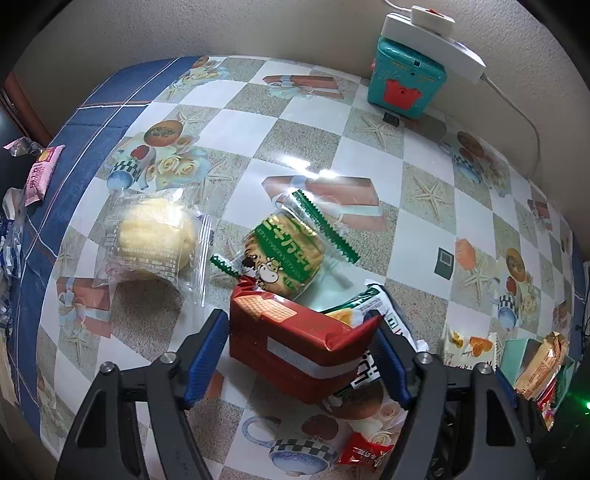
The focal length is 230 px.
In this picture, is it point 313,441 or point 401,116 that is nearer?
point 313,441

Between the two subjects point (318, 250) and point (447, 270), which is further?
point (447, 270)

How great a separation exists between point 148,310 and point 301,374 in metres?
0.121

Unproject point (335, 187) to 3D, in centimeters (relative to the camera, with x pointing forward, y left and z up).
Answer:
(17.7, -3.3, 5.4)

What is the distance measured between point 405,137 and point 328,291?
19.0cm

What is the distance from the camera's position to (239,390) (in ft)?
0.425

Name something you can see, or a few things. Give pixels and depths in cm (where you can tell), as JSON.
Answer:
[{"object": "red cracker pack", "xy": [299, 347], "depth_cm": 9.3}, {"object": "teal box", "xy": [406, 83], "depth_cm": 16.9}, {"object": "white power strip", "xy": [431, 46]}, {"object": "clear-wrapped yellow cake", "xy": [155, 236]}, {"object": "tablecloth", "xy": [240, 122], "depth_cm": 19.5}, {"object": "green biscuit packet", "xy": [286, 255], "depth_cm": 13.3}]

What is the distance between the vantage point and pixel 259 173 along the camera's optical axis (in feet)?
0.580

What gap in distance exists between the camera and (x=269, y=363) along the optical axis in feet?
0.351

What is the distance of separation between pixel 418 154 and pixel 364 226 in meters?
0.118

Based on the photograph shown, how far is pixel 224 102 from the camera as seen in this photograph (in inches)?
8.07

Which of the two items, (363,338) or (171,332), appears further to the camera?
(171,332)

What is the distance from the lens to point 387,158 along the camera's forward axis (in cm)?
19.2

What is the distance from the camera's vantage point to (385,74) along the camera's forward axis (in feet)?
0.561

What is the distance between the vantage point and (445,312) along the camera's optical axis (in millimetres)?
152

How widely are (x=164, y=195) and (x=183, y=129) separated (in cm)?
11.4

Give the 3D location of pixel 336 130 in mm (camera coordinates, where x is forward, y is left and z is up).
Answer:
(198, -42, 121)

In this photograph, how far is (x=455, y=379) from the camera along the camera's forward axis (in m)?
0.061
